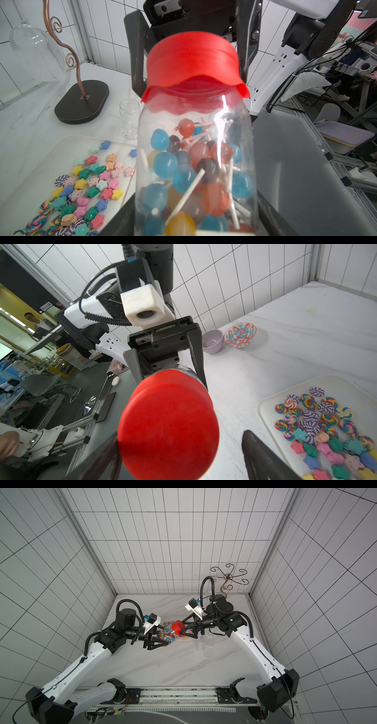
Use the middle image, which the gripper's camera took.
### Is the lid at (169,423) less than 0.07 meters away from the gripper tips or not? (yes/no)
yes

